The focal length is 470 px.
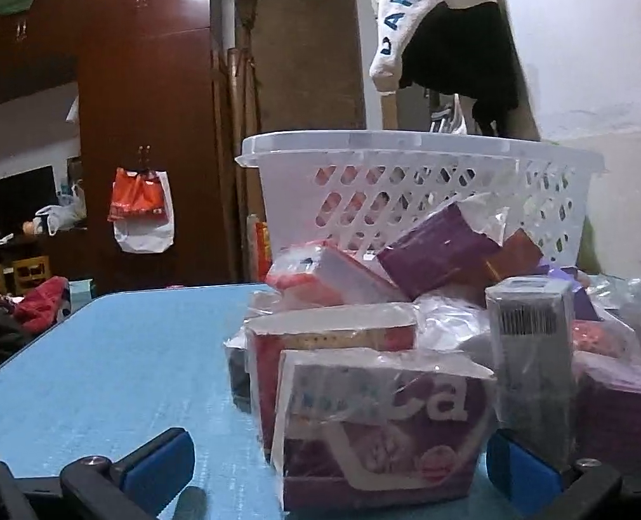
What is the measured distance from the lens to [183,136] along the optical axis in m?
2.398

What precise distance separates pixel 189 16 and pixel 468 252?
8.493 ft

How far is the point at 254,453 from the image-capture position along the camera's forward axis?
0.551 ft

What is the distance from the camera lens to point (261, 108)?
2893 millimetres

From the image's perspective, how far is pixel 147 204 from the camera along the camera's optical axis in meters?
2.362

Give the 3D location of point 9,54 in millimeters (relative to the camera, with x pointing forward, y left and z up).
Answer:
(2197, 1844, 1306)

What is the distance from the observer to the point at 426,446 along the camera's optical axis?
120 millimetres

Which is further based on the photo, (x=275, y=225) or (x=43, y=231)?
(x=43, y=231)

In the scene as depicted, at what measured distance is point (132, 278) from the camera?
8.092 feet

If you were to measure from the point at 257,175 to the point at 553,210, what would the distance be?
2.572 metres

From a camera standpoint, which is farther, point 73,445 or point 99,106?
point 99,106

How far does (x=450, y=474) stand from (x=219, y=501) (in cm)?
7.5

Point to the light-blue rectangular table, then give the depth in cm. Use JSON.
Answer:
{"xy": [104, 370], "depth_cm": 25.3}

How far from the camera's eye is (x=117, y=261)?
8.039 feet

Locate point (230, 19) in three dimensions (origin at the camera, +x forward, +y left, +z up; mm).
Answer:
(2790, 593, 1596)

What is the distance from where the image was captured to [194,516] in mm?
130

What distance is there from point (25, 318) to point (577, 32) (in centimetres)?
152.3

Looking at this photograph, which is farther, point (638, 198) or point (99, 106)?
point (99, 106)
